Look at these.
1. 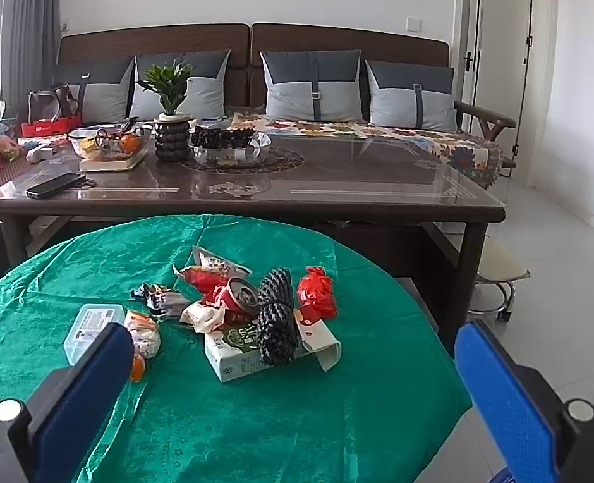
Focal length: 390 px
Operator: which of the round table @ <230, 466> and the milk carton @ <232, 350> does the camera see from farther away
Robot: the milk carton
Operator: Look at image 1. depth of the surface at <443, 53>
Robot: 222.2 centimeters
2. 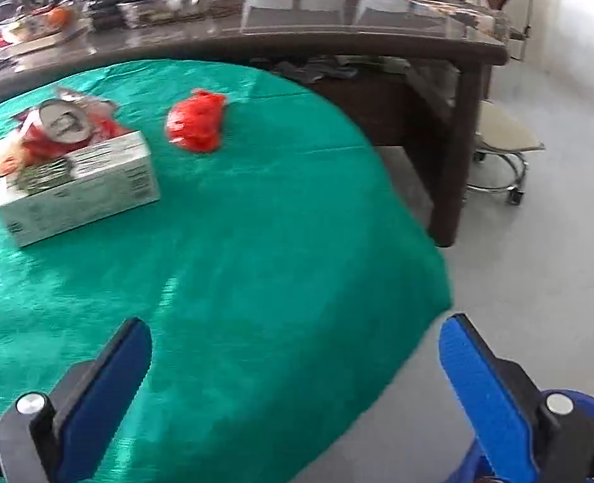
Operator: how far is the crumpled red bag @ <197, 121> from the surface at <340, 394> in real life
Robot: 24.3 centimeters
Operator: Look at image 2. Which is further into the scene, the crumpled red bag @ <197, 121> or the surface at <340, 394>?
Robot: the crumpled red bag @ <197, 121>
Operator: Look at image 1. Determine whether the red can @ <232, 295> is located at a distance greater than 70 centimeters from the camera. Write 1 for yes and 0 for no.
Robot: 0
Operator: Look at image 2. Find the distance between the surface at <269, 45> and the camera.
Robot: 57.1 centimeters
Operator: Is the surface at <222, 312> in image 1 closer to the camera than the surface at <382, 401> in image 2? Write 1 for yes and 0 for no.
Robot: 1
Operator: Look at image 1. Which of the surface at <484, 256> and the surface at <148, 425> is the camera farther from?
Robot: the surface at <484, 256>
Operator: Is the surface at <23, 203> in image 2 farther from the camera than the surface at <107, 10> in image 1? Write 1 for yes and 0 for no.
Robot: 0
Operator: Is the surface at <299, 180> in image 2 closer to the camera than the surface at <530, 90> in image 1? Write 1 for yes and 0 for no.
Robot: 1
